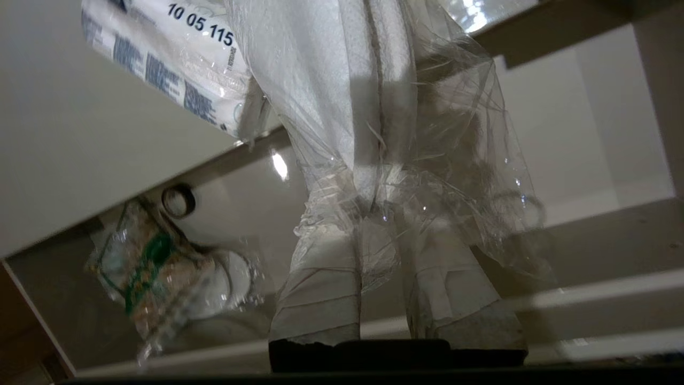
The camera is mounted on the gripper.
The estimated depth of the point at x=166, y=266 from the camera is 62.7 cm.
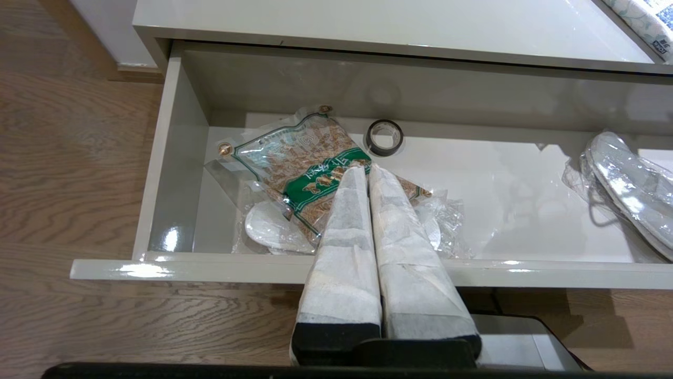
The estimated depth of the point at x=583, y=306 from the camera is 97.5 cm.
